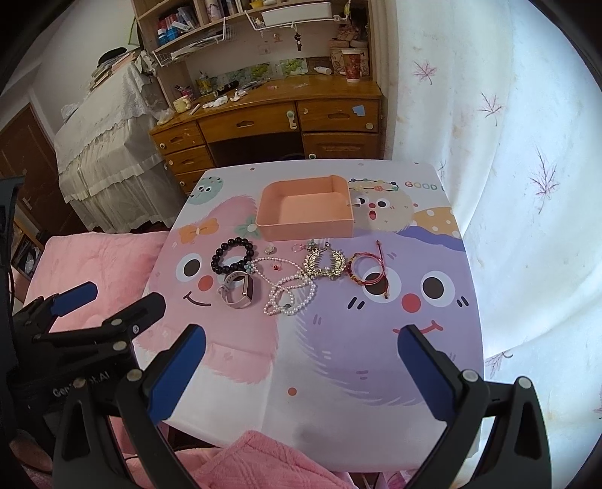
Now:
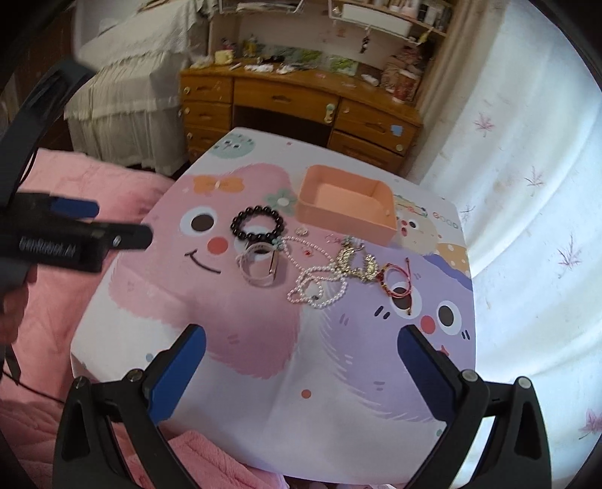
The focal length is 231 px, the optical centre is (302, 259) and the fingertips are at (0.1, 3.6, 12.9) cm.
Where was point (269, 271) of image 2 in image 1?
[243, 294]
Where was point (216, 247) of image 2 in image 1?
[204, 284]
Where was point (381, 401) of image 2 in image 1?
[368, 389]
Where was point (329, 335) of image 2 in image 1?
[305, 336]
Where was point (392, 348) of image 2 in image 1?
[372, 336]
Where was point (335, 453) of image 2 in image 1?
[329, 443]
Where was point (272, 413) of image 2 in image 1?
[264, 412]
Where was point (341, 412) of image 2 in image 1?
[328, 404]
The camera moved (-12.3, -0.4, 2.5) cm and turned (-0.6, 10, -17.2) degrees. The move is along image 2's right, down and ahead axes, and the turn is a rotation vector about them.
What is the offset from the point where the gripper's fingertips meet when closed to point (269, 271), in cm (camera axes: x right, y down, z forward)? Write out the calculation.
Match in image 1: (243, 294)
Lens distortion: small
Corrected for the turn = (243, 294) rotated by (0.6, -10, 17.2) degrees = (190, 267)
Disparity in x = 190 − 269 = -79 px
Pixels from centre = 190 − 302 = -112 px
Depth = (focal length × move right − pixels from centre × move ahead) ÷ disparity = (231 × (-12.3) − (-112) × 2.5) ÷ (-79) = (-2841.3 − (-280)) ÷ (-79) = -2561.3 ÷ (-79) = 32.4 cm
Right of the camera = (x − centre x) × depth ÷ focal length = (269 − 302) × 32.4 ÷ 231 = -4.6 cm
Down from the camera = (y − centre y) × depth ÷ focal length = (271 − 259) × 32.4 ÷ 231 = 1.7 cm
Offset = (right, down, depth) − fingertips = (-4.6, 1.7, 32.4) − (0.1, 3.6, 12.9) = (-4.7, -1.9, 19.5) cm
Between the fingers? no
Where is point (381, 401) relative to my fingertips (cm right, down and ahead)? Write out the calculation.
Match in image 1: (368, 389)
Lens distortion: too large to triangulate
Depth ≈ 25.9 cm
Right of the camera ≈ 10.9 cm
Down from the camera ≈ 19.5 cm
Offset = (right, down, depth) − fingertips = (10.9, 19.5, 25.9) − (0.1, 3.6, 12.9) = (10.8, 15.9, 13.0) cm
Between the fingers? no
